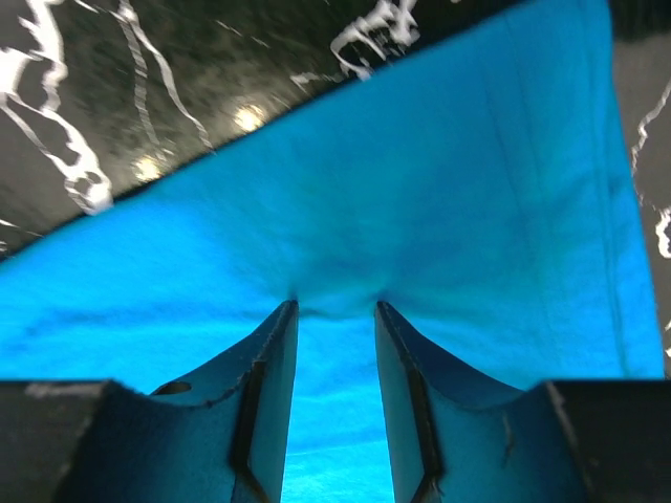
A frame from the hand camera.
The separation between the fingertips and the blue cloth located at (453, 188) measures 2.4in.
